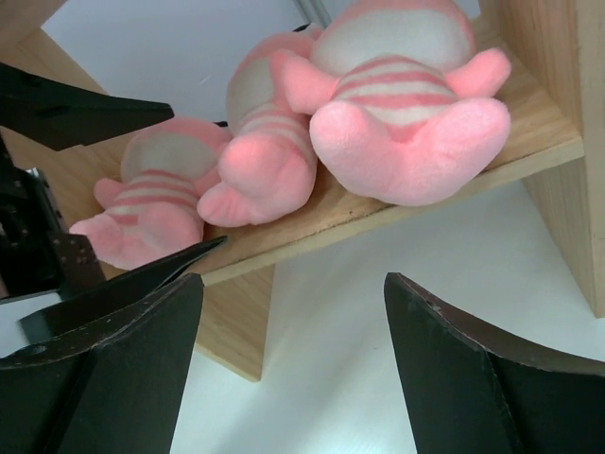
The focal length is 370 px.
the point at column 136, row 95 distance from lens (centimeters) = 53.7
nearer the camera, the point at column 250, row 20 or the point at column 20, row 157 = point at column 20, row 157
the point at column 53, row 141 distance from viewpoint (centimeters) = 21.3
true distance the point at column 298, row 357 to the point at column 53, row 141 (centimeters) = 36.2
